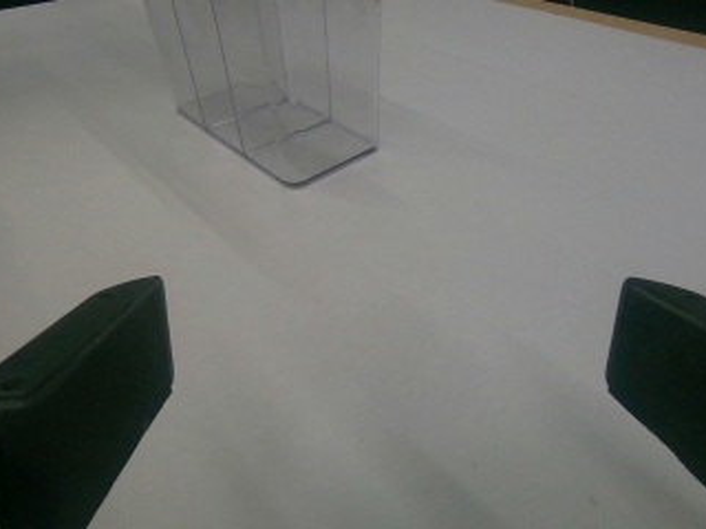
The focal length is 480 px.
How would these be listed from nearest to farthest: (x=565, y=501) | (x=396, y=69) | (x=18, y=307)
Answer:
1. (x=565, y=501)
2. (x=18, y=307)
3. (x=396, y=69)

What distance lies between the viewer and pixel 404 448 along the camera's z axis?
0.440 feet

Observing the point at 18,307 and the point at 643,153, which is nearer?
the point at 18,307

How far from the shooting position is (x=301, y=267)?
0.19 m

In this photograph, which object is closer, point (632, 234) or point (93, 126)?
point (632, 234)

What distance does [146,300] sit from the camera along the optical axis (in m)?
0.07

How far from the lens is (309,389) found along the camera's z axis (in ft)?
0.49

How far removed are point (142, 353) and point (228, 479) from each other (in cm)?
7.4

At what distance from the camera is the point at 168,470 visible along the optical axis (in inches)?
5.11

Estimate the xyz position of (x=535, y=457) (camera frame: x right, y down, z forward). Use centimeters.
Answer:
(5.0, 5.3, 13.2)

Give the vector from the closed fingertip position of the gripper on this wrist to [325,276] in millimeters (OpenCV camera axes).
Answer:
(-16, -2, 72)

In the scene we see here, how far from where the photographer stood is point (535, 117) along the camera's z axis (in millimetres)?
279

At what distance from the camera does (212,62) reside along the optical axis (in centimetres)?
22.7

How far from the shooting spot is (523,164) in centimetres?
24.3

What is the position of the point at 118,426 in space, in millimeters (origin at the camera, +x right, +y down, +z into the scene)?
(-33, 23, 65)

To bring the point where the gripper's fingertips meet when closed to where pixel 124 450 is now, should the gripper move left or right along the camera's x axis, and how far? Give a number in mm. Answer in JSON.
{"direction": "left", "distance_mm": 37}

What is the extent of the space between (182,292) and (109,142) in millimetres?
140

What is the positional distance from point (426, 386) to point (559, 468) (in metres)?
0.04

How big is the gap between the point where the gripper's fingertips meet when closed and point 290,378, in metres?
0.06

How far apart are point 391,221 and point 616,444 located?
0.382 ft

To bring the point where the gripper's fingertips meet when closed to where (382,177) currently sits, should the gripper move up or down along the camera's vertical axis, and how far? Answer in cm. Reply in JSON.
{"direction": "up", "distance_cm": 4.9}

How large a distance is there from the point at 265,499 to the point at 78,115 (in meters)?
0.27

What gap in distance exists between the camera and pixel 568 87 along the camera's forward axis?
310 mm

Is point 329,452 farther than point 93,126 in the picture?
No

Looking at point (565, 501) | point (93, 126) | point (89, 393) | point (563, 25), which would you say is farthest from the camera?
point (563, 25)

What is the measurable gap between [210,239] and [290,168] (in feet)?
0.18

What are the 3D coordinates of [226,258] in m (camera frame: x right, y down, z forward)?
(-0.052, -0.002, 0.194)
